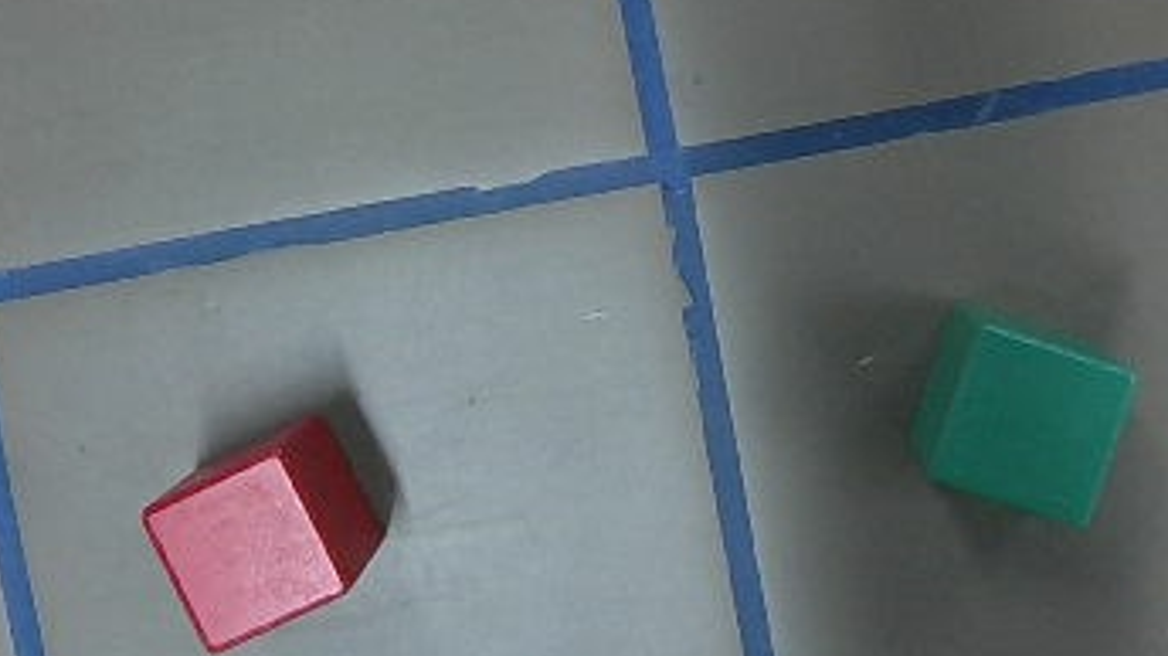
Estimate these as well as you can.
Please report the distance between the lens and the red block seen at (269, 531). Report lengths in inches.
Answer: About 18.4 in.
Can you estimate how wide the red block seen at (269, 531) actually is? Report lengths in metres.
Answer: About 0.065 m.
